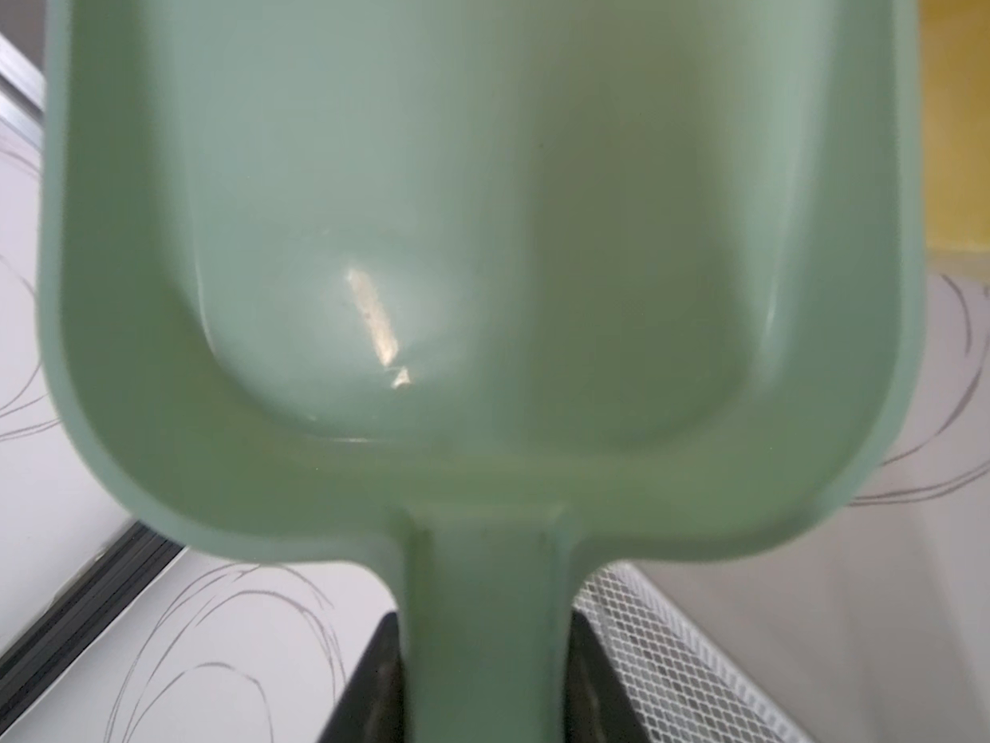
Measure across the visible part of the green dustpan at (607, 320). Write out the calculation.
Physical span ≈ 13.7 cm
Endpoints: (42, 320), (919, 320)
Apparent span = 919 − 42 = 877 px
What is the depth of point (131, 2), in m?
0.10
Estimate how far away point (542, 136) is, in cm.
11.0
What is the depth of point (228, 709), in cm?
34.4
